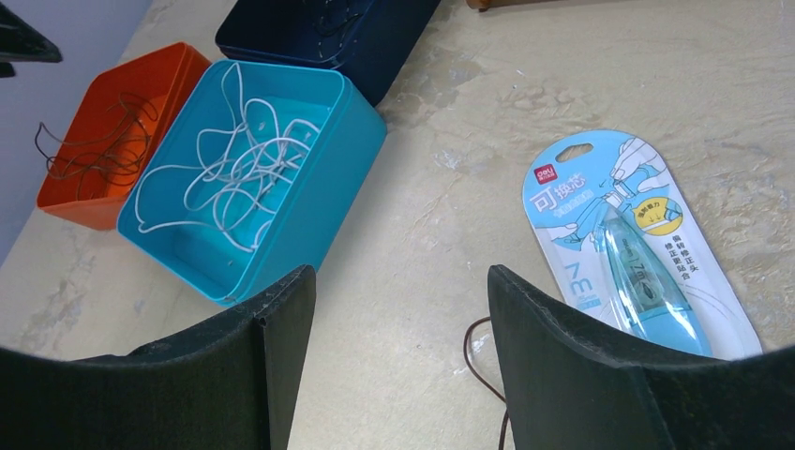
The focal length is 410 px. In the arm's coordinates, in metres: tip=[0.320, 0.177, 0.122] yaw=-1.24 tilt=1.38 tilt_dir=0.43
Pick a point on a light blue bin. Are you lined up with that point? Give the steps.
Light blue bin: pixel (313, 94)
Where the gripper would land if it went straight down: (486, 332)
Error right in the picture ≈ -0.126 m
Error up in the picture ≈ 0.212 m
Picture right, in the arm's axes = (cos(yaw), sin(yaw)) = (cos(-1.24), sin(-1.24)) = (0.325, -0.946)
Picture up, in the arm's axes = (-sin(yaw), cos(yaw)) = (0.946, 0.325)
Move = error right × picture right + error up × picture up = -0.126 × (0.325, -0.946) + 0.212 × (0.946, 0.325) = (0.160, 0.188) m
Goal = tip + move = (0.320, 0.177) + (0.160, 0.188) = (0.480, 0.365) m
Distance to move = √(0.160² + 0.188²) = 0.247 m
Lined up (within 0.02 m)? 0.247 ≥ 0.02, so no
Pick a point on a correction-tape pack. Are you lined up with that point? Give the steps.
Correction-tape pack: pixel (636, 269)
Where the gripper would land if it went straight down: (486, 332)
Error right in the picture ≈ 0.082 m
Error up in the picture ≈ 0.018 m
Picture right, in the arm's axes = (cos(yaw), sin(yaw)) = (cos(-1.24), sin(-1.24)) = (0.325, -0.946)
Picture up, in the arm's axes = (-sin(yaw), cos(yaw)) = (0.946, 0.325)
Move = error right × picture right + error up × picture up = 0.082 × (0.325, -0.946) + 0.018 × (0.946, 0.325) = (0.044, -0.072) m
Goal = tip + move = (0.320, 0.177) + (0.044, -0.072) = (0.364, 0.105) m
Distance to move = √(0.044² + (-0.072)²) = 0.084 m
Lined up (within 0.02 m)? 0.084 ≥ 0.02, so no
